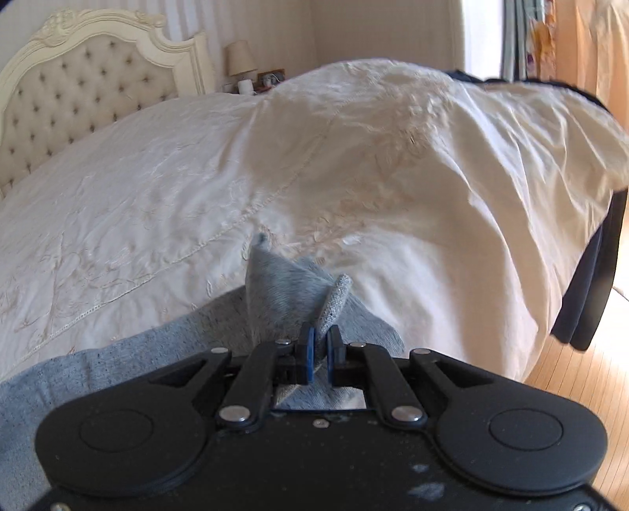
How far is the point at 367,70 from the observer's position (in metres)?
0.452

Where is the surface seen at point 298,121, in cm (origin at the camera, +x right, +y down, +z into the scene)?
(-4.0, -22.8, 45.5)

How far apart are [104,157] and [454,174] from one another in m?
1.320

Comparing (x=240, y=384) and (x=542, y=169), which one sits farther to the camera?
(x=542, y=169)

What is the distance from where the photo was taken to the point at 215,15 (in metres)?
1.436

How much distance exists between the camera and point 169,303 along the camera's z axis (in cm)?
25.8

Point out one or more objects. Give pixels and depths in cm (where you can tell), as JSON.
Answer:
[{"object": "tufted headboard", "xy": [79, 79]}, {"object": "pants", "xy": [274, 291], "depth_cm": 17.5}, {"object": "bedspread", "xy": [157, 177], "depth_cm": 54.2}, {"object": "wooden floor", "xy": [581, 377]}, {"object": "dark cloth", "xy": [590, 295]}]

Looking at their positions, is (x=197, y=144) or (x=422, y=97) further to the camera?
(x=197, y=144)

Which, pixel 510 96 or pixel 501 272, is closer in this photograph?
pixel 501 272

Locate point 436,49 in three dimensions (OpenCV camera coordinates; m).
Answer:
(0.575, -1.048, 1.122)

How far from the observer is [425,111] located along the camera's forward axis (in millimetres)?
281

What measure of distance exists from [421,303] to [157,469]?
0.222m

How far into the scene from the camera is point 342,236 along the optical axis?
28.7 centimetres

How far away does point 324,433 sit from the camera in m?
0.052

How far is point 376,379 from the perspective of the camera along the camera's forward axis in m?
0.071

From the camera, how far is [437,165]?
0.264 metres

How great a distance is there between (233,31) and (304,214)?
211.5cm

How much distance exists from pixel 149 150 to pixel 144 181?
36.0cm
